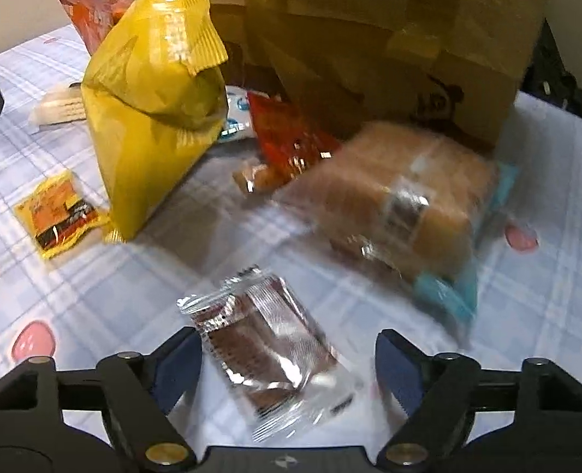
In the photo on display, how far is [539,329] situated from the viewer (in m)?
0.182

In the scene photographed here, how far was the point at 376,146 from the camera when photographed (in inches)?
8.21

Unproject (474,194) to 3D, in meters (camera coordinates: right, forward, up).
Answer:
(0.088, 0.183, 0.020)

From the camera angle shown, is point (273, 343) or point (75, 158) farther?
point (75, 158)

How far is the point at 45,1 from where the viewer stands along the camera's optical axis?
0.942 metres

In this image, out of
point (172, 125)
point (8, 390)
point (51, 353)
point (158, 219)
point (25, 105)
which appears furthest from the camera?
point (25, 105)

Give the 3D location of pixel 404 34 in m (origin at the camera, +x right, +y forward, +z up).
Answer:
(0.068, 0.217, 0.121)

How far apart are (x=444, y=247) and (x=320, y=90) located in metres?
0.149

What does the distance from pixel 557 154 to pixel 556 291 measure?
18.7 centimetres

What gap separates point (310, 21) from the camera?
24.3cm

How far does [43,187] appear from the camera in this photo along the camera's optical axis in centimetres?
22.8

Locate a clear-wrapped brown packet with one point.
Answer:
(269, 355)

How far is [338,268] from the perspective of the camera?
0.205 meters

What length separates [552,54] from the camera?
0.742 meters

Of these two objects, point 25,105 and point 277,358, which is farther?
point 25,105

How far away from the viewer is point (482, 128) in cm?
23.3

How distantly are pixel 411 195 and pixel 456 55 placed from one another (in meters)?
0.104

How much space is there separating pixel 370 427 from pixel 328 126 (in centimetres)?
20.2
